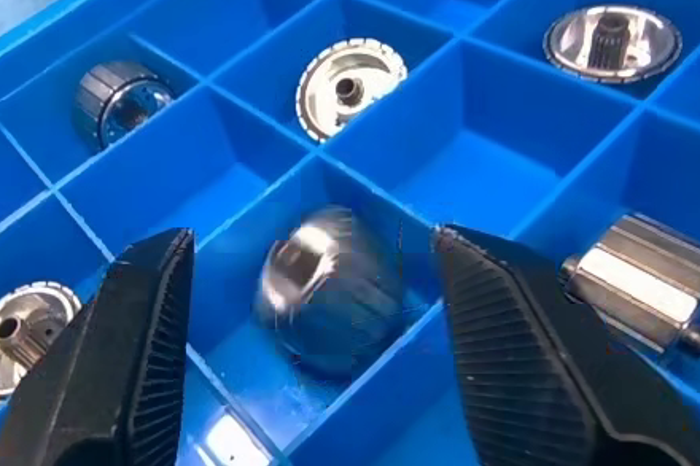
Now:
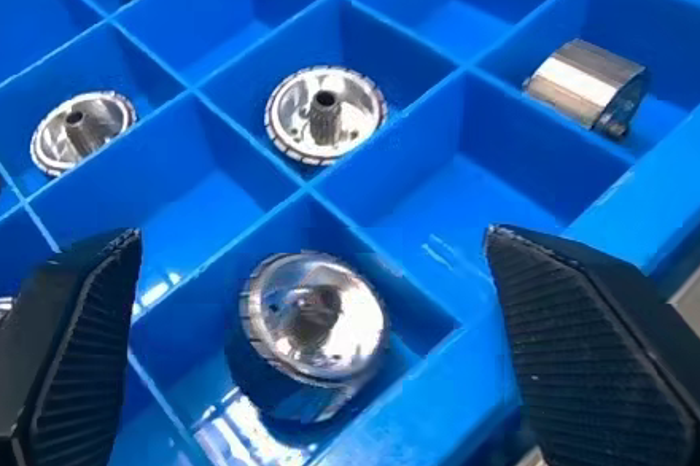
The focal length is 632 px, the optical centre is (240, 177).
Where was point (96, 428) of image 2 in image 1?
on the gripper
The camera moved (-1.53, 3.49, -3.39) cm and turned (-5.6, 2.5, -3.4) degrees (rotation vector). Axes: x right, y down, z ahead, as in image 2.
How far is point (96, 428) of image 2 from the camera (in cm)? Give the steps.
Same point in image 1: it moves with the camera, so can't triangulate
Depth by eye ≈ 7.7 cm
